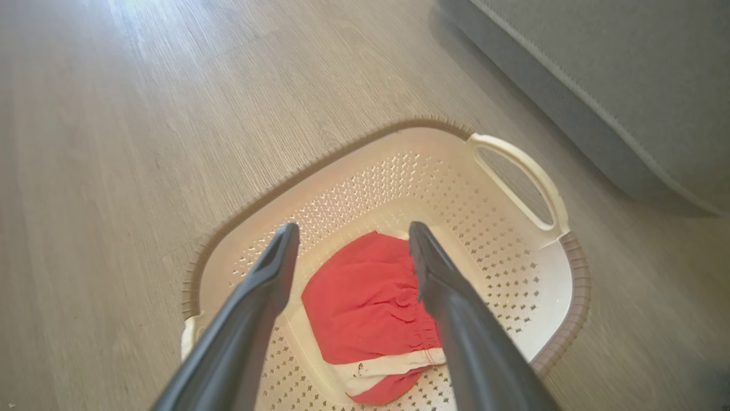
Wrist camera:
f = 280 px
Range to point column 444, row 42?
=> 51.4 cm
I'd like the distance from the camera to point column 616, row 117.
=> 28.9 cm
How far off is point column 407, row 315 from whoever took this picture?
=> 29.7 cm
